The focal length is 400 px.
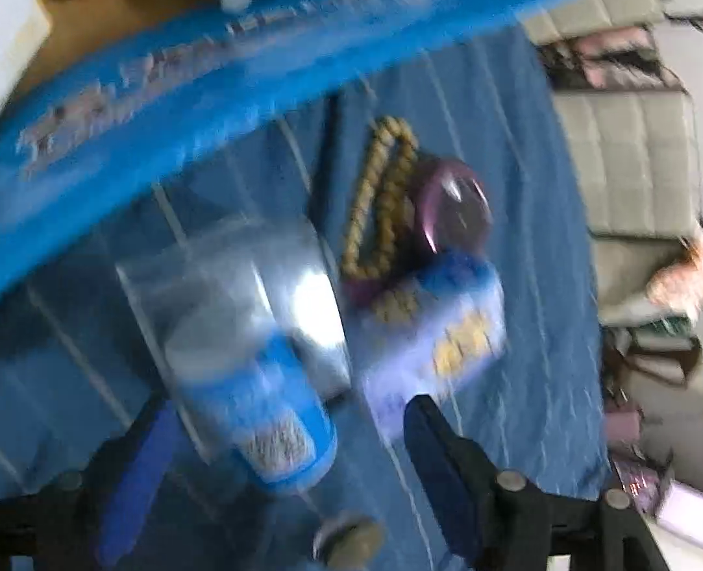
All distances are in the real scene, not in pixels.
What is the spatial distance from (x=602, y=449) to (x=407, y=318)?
0.659m

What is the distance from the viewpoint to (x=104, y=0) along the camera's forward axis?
118 millimetres

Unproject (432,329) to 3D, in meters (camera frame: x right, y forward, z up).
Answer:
(0.040, 0.195, -0.021)

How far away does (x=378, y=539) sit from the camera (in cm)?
27.1

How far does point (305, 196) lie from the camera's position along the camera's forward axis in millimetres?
199

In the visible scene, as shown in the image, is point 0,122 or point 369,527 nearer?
point 0,122

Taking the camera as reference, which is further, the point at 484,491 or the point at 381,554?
the point at 381,554

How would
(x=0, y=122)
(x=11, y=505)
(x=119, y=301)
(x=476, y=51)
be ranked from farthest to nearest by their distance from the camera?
(x=476, y=51), (x=119, y=301), (x=0, y=122), (x=11, y=505)

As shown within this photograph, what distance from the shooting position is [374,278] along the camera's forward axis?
8.58 inches

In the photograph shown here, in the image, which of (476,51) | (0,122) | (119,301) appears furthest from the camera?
(476,51)

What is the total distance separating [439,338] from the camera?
19.9 centimetres

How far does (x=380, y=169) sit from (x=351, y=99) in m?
0.042

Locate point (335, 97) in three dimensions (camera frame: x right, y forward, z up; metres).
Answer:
(-0.006, 0.197, 0.100)

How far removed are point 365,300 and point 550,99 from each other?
0.924ft

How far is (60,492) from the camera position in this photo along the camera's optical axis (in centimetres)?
6.0

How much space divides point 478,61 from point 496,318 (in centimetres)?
18.6

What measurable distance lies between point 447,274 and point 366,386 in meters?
0.072

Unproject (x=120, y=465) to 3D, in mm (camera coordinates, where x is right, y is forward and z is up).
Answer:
(-50, 73, -41)

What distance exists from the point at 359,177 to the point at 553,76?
0.989 meters

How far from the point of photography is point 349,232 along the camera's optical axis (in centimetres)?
21.0

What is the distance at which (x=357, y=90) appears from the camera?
20.2 centimetres

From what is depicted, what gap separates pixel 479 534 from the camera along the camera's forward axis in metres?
0.066

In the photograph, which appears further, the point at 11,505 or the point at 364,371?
the point at 364,371
